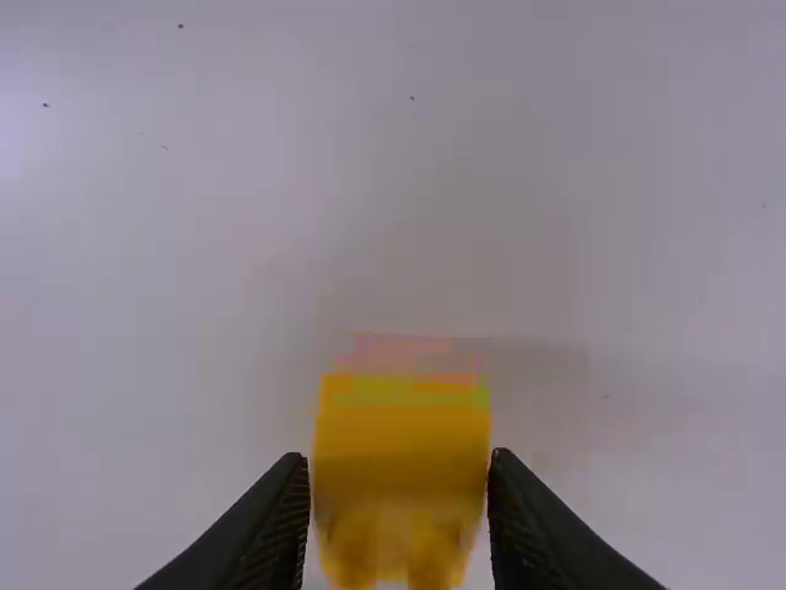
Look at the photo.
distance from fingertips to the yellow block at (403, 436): 0.4 inches
